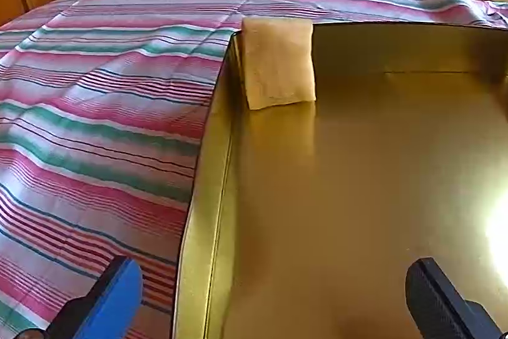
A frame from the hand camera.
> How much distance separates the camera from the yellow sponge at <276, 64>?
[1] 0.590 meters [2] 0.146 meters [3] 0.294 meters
3
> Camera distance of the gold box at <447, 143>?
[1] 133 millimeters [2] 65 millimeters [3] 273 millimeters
3
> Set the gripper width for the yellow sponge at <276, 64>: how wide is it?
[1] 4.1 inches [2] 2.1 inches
2
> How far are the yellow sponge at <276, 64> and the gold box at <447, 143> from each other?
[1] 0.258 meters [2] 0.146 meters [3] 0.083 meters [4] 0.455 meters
2
